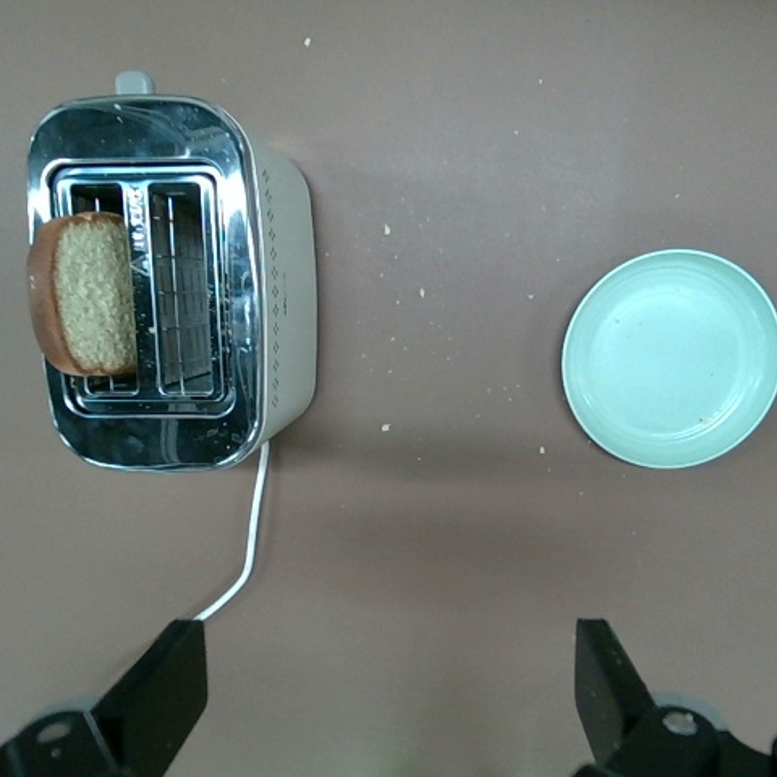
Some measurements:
Input: Must the end effector translate rightward to align with the bread slice?
Output: No.
Input: How much do the fingers need to go left or right to get in line with the toaster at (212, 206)? Use millimeters.
Output: left 130
Input: Vertically, in the tool's frame, how far is it from the tool tip's line to the bread slice? Use millimeters.
Output: up 117
Input: Up or down, going by the wrist camera, to point the end effector at the toaster?
Output: up
